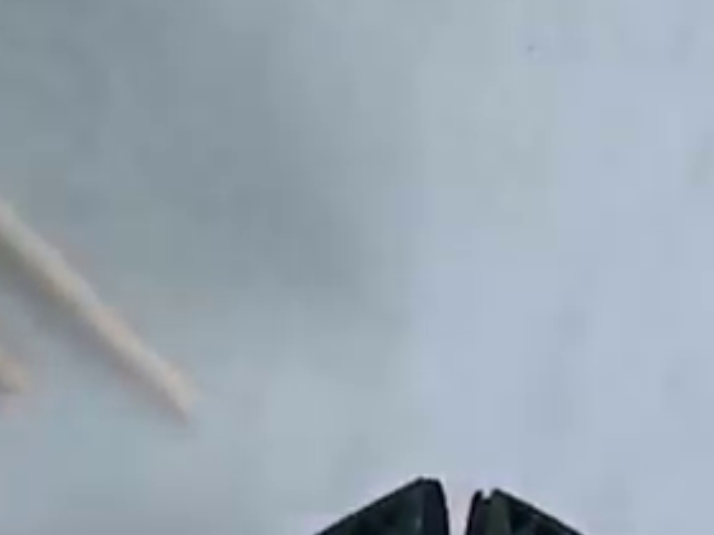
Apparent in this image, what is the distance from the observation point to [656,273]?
17.5 cm

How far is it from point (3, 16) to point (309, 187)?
46mm

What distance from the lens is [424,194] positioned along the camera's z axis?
0.562ft

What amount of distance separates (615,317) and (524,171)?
27 mm

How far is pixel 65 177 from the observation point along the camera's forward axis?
169mm

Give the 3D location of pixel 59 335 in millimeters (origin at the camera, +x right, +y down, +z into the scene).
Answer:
(-42, 10, 172)

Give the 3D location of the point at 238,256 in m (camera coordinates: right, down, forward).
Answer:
(-0.017, -0.002, 0.172)

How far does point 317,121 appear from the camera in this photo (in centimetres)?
16.9

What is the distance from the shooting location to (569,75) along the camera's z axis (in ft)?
0.554

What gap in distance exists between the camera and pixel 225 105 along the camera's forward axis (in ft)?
0.552

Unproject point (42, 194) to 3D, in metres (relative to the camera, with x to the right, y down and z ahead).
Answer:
(-0.044, -0.010, 0.169)

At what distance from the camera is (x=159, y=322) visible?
0.173 meters

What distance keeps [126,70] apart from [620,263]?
3.03 inches

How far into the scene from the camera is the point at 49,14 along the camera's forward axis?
0.166 meters

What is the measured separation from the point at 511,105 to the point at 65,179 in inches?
2.52

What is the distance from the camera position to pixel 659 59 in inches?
6.63

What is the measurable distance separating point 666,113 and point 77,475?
0.103 metres
